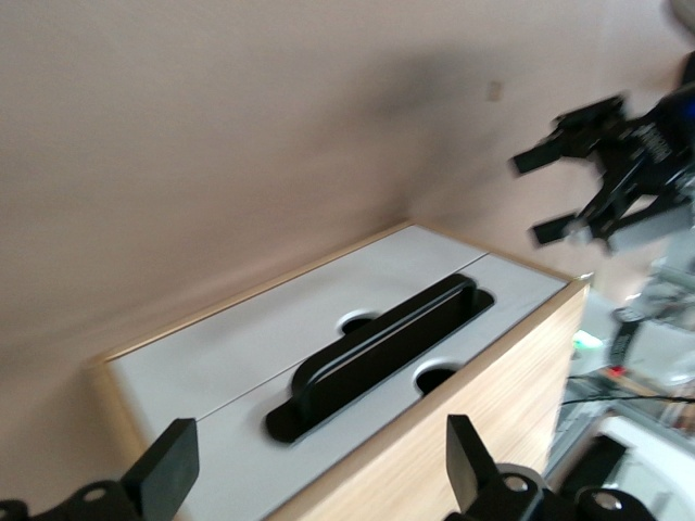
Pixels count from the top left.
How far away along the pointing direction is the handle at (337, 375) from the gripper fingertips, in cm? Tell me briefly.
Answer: The handle is 10.8 centimetres ahead.
